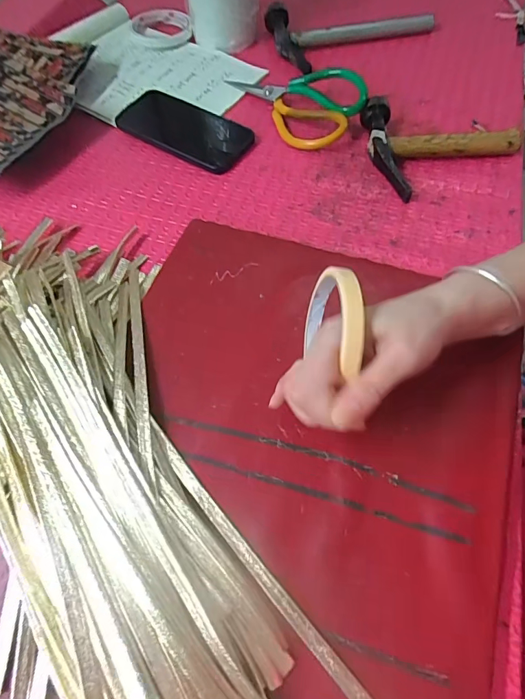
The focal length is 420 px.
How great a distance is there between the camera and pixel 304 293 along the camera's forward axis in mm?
359

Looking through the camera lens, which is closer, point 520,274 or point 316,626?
point 316,626

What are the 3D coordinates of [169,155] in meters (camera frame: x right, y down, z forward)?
(-0.109, -0.227, 0.490)

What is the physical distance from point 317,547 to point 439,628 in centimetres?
8.0

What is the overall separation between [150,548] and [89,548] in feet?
0.113

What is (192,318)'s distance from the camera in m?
0.358

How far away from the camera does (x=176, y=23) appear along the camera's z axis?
0.625m

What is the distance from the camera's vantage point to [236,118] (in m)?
0.516

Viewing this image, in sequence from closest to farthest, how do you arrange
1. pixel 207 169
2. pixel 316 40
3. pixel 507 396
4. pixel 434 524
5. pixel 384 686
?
pixel 384 686
pixel 434 524
pixel 507 396
pixel 207 169
pixel 316 40

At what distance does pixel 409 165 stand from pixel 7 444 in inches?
18.01

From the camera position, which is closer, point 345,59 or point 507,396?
point 507,396

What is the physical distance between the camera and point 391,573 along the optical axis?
25.9 centimetres

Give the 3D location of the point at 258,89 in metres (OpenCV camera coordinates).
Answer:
(-0.006, -0.327, 0.528)

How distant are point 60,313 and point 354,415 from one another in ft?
0.847

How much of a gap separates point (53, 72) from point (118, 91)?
0.078 meters

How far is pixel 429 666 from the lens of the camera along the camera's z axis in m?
0.235

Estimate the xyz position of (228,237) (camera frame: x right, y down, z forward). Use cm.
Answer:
(-3.2, -10.5, 39.6)

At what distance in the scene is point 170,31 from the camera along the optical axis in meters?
0.635

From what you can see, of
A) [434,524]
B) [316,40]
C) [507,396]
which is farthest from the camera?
[316,40]

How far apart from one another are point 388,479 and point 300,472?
59 millimetres

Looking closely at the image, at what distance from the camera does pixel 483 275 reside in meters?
0.269

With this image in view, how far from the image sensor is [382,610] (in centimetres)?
25.0

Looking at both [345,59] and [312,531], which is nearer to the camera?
[312,531]
